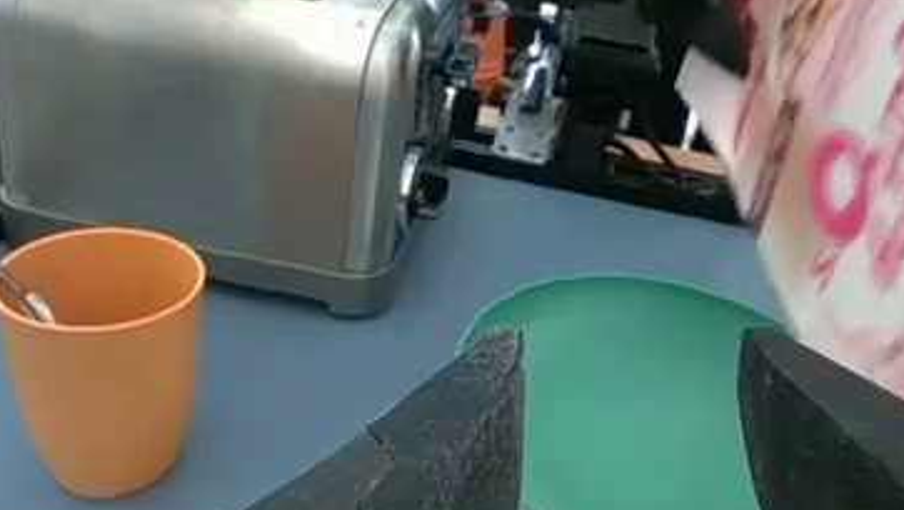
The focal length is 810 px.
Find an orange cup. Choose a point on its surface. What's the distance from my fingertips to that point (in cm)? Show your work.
Where the fingertips would meet: at (635, 379), depth ≈ 11.0 cm
Orange cup: at (101, 366), depth ≈ 31.7 cm
Ahead = object depth - fingertip depth = 31.7 - 11.0 = 20.7 cm
Right of the fingertips ≈ -19.1 cm
Down from the fingertips ≈ 3.2 cm
Straight-line distance = √(ahead² + right² + down²) = √(20.7² + (-19.1)² + 3.2²) = 28.3 cm
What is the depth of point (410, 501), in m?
0.063
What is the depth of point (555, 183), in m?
0.766
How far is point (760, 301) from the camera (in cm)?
65.2
